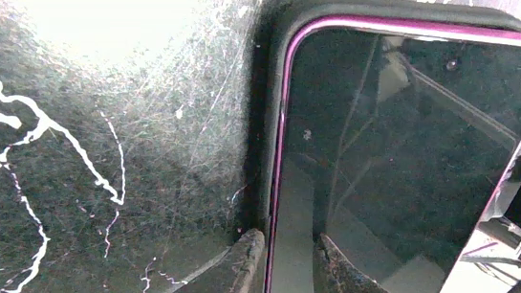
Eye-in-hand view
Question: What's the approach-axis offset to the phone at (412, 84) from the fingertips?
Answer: Close to 1.2 centimetres.

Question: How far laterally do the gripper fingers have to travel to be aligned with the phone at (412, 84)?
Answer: Looks like 3.5 centimetres to the right.

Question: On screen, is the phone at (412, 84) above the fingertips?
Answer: Yes.

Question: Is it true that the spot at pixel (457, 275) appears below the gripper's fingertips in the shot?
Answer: Yes.

